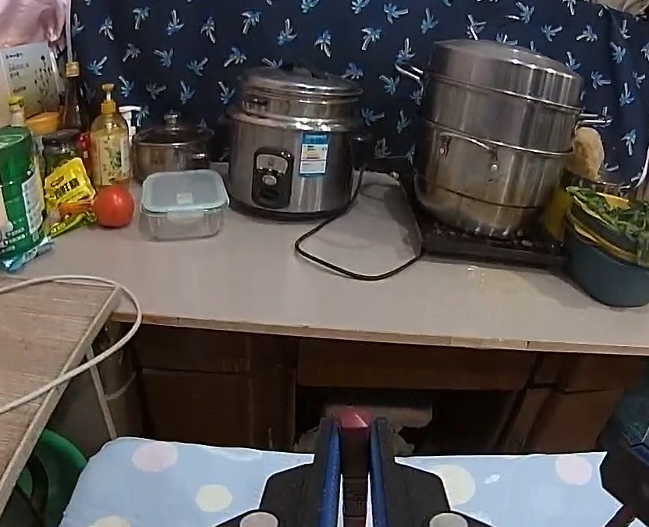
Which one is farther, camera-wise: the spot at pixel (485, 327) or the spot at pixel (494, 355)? spot at pixel (494, 355)
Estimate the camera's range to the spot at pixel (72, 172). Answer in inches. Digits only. 32.5
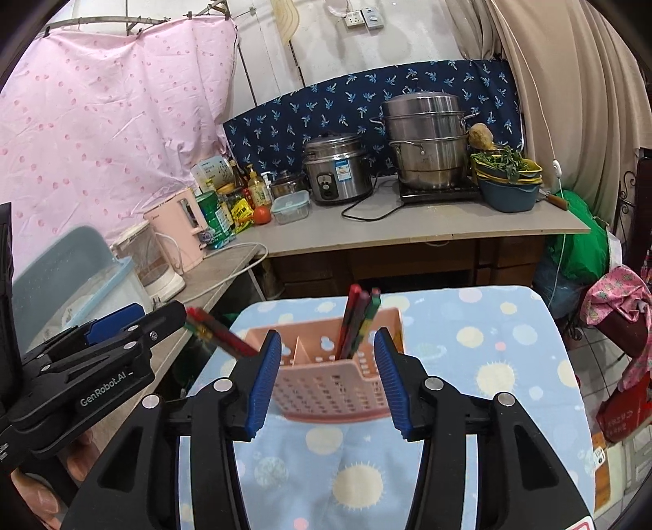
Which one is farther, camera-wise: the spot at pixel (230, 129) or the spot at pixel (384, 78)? spot at pixel (230, 129)
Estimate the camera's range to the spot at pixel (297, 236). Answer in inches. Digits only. 31.2
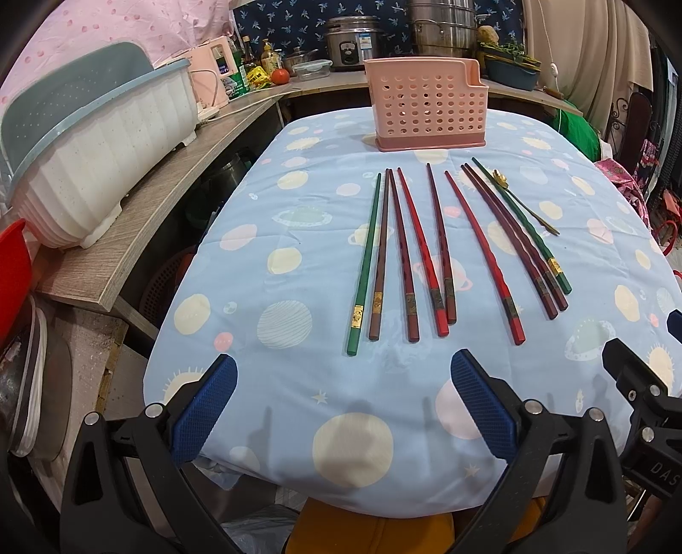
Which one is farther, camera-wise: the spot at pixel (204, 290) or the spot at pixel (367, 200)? spot at pixel (367, 200)
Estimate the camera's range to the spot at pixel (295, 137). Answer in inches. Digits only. 18.6
